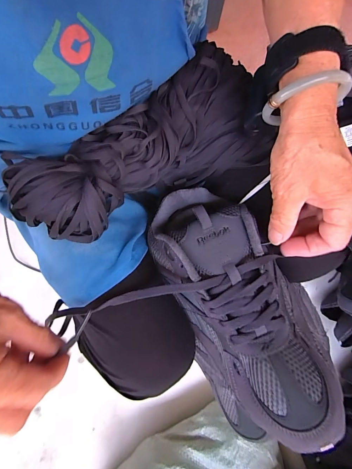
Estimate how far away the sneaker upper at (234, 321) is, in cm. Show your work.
Endpoints: (195, 188), (306, 454)
Physical size ≈ 29.3 cm
Size in pixels = √((306 - 195)² + (454 - 188)²) = 288 px
Focal length ≈ 260 px
Depth = focal length × physical size / size in pixels = 260 × 29.3 / 288 = 26.5 cm
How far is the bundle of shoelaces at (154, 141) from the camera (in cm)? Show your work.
Endpoints: (7, 194), (251, 79)
Physical size ≈ 30.7 cm
Size in pixels = √((251 - 7)² + (194 - 79)²) = 270 px
Depth = focal length × physical size / size in pixels = 260 × 30.7 / 270 = 29.6 cm
